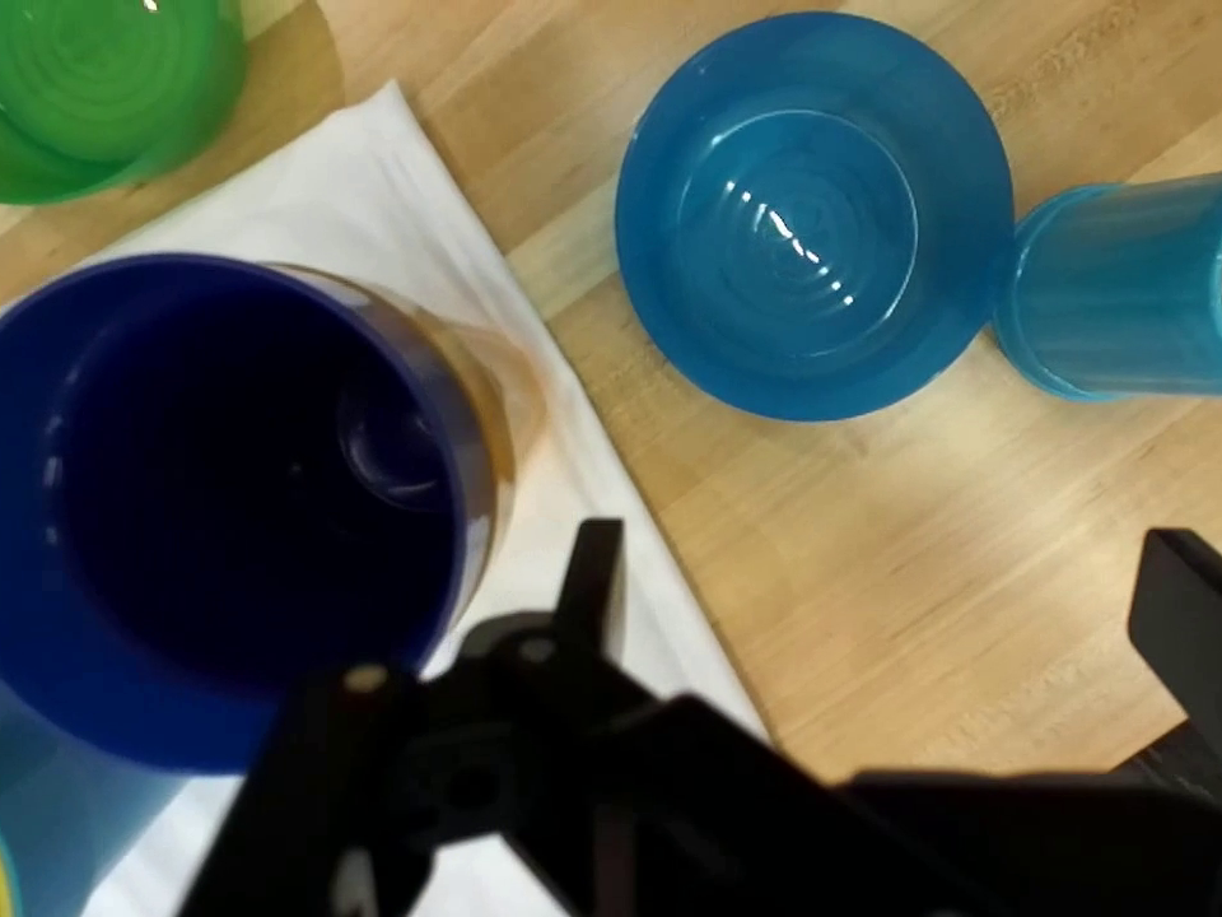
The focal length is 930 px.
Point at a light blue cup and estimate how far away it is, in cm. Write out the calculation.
Location: (1147, 287)
Endpoints: (1205, 175), (1210, 395)
Apparent span = sqrt((1210 - 1205)^2 + (395 - 175)^2) = 220 px
True span: about 5.5 cm
Depth = focal length * true span / apparent span = 930 * 5.5 / 220 = 23.2 cm
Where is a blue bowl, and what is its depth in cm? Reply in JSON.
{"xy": [815, 218], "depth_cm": 32.4}
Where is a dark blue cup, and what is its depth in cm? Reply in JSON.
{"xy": [191, 511], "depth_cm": 21.0}
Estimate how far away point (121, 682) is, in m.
0.167
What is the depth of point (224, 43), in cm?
29.4
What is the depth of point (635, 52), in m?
0.321
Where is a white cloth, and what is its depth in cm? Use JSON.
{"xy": [663, 597], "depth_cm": 34.2}
